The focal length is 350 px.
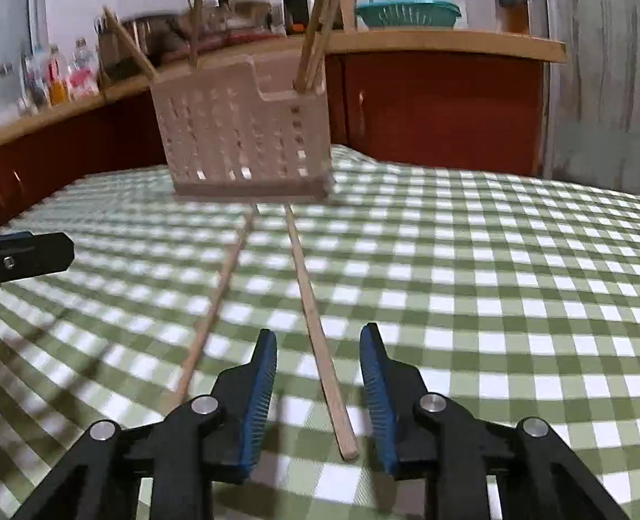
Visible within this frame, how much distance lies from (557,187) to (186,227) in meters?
0.40

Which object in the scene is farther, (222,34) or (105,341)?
(222,34)

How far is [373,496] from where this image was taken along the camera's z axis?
103 mm

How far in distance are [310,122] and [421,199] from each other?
0.410ft

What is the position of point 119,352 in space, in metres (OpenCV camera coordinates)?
(-0.117, 0.055, 0.175)

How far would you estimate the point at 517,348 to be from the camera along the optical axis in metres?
0.15

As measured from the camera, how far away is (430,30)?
1.515ft

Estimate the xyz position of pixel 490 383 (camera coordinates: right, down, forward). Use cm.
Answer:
(7.8, 5.7, 13.9)

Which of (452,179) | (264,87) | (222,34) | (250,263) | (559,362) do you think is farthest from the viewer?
(222,34)

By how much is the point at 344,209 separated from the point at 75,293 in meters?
0.25

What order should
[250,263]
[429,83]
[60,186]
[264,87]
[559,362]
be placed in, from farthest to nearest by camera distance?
[60,186] → [429,83] → [264,87] → [250,263] → [559,362]

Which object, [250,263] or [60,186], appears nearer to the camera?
[250,263]

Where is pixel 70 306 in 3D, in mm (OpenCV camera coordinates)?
(-192, 37, 215)

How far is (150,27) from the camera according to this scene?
2.672ft

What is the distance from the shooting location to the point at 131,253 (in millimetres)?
280

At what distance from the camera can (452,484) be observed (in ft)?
0.17

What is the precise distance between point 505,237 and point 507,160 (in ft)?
1.32

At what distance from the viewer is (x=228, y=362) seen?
0.548 feet

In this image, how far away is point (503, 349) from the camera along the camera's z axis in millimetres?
154

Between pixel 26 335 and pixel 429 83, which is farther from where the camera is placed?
pixel 429 83

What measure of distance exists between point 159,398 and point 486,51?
0.62 meters

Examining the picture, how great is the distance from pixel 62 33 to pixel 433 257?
1706 mm

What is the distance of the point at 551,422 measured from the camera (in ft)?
0.37
